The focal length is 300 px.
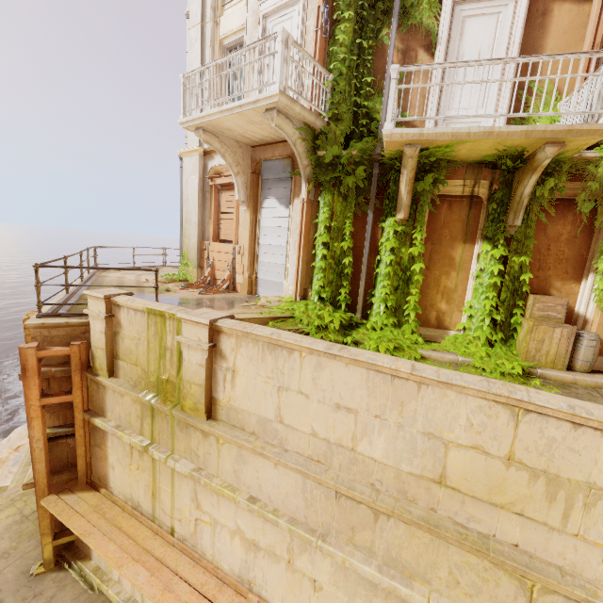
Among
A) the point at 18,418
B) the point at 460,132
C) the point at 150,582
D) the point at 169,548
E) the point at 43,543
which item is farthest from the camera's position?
the point at 18,418

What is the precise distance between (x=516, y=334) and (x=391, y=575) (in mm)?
5827

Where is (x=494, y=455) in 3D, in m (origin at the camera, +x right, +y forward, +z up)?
(1.82, 2.86, -1.46)

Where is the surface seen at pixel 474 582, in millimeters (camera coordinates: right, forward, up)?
(1710, 2982, -2782)

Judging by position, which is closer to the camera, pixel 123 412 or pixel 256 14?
pixel 123 412

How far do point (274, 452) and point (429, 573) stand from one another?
2.06 meters

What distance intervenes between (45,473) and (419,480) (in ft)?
22.0

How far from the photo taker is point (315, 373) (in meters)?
3.62

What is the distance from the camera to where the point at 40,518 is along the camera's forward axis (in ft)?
19.1

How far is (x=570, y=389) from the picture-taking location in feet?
19.1

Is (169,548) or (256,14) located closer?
(169,548)

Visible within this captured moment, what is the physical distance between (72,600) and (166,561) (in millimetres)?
2759

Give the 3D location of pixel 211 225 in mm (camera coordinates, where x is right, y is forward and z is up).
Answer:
(-3266, 10945, 2753)

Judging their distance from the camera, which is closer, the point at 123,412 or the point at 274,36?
the point at 123,412

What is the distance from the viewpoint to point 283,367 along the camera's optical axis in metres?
3.82

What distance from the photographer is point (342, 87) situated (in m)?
7.30

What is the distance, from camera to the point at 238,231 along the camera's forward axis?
390 inches

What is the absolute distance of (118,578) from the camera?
227 inches

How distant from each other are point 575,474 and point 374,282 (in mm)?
5688

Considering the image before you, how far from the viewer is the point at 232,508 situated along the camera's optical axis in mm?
4418

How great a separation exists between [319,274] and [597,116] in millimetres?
5820

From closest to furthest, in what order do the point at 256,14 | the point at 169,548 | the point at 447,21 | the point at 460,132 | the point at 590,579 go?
the point at 590,579 → the point at 169,548 → the point at 460,132 → the point at 447,21 → the point at 256,14

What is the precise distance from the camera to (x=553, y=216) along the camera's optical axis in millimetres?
6738
